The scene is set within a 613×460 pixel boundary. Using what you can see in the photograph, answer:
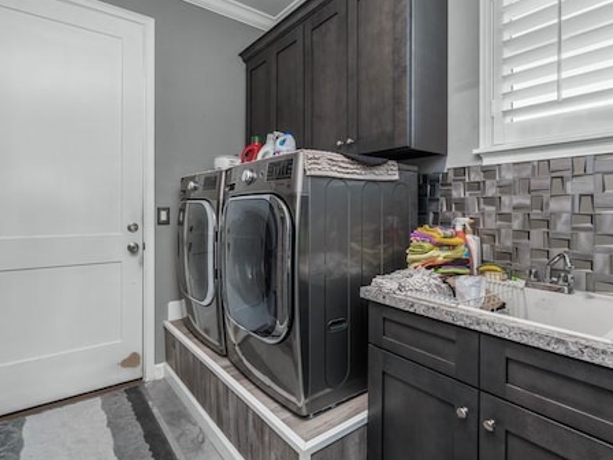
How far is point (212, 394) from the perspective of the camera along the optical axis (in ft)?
6.25

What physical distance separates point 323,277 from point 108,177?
1704 millimetres

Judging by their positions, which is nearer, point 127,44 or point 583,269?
point 583,269

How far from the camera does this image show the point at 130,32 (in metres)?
2.42

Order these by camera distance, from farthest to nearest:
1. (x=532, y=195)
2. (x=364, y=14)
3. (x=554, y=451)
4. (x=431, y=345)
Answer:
(x=364, y=14), (x=532, y=195), (x=431, y=345), (x=554, y=451)

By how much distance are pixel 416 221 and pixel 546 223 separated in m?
0.58

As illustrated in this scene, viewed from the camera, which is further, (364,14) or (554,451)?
(364,14)

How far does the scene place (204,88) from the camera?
2.71 meters

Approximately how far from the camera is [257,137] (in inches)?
95.6

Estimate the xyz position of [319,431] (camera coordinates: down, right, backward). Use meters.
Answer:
(0.71, 0.05, -1.31)

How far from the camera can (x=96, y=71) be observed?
7.65 feet

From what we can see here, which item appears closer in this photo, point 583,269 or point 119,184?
point 583,269

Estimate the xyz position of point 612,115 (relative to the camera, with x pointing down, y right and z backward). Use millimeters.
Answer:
(-409, 1095, -1177)

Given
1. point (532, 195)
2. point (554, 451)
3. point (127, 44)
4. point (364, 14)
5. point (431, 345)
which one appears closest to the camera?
point (554, 451)

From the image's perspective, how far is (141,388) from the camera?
2462 mm

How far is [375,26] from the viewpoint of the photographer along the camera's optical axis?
167cm

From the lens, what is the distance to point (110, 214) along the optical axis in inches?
95.0

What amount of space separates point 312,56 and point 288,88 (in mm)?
300

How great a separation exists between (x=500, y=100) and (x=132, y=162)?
218 centimetres

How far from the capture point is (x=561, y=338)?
30.9 inches

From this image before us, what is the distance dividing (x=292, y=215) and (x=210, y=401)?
1172 millimetres

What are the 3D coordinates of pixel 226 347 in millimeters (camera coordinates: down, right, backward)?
(597, -398, -1953)

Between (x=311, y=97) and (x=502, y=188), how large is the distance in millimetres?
1177
